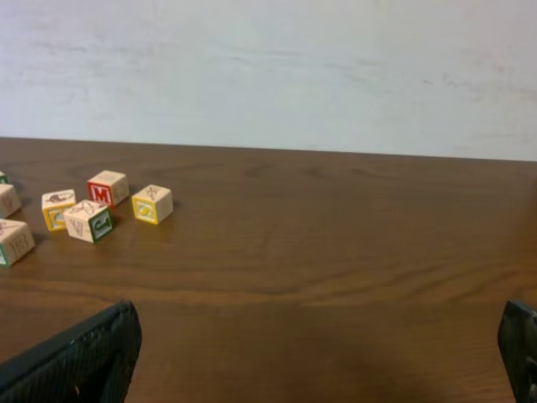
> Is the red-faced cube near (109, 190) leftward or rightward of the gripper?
Pretty sure it's left.
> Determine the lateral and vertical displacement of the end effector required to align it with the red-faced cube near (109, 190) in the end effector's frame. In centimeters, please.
The gripper should go 23.6 centimeters to the left and 9.1 centimeters down.
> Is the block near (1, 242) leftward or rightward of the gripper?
Pretty sure it's left.
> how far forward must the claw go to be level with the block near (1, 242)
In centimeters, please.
19.7 centimeters more.
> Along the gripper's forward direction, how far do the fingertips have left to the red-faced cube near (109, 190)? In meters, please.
0.307 meters more.
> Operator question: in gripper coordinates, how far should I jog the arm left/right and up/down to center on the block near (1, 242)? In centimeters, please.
The in-plane displacement from the gripper axis to the block near (1, 242) amounts to 27.5 centimeters to the left and 9.4 centimeters down.
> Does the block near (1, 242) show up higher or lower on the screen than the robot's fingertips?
In the photo, the block near (1, 242) appears higher than the robot's fingertips.
